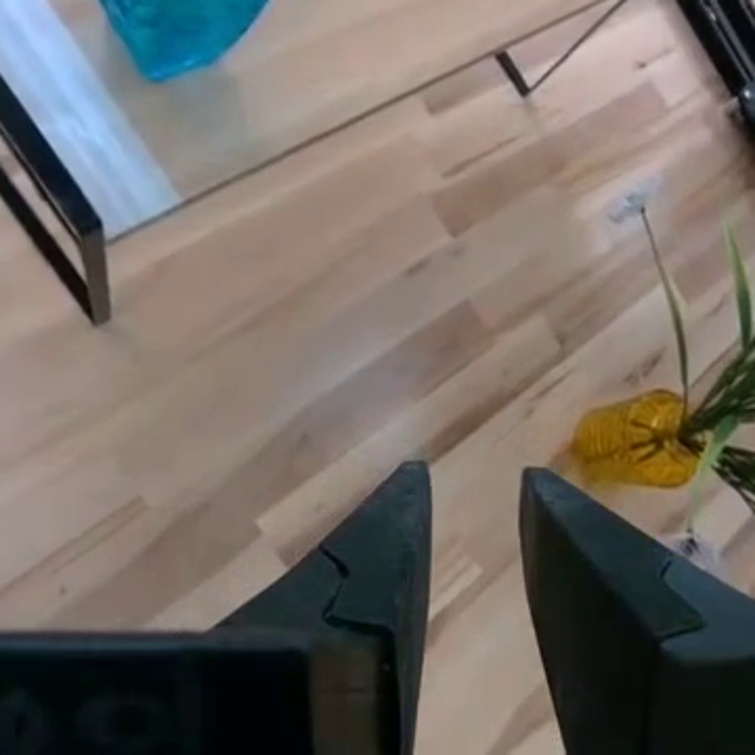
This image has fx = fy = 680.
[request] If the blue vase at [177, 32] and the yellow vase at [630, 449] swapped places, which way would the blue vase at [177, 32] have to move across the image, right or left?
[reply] Right.
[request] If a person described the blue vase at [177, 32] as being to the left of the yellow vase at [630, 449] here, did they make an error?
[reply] No.
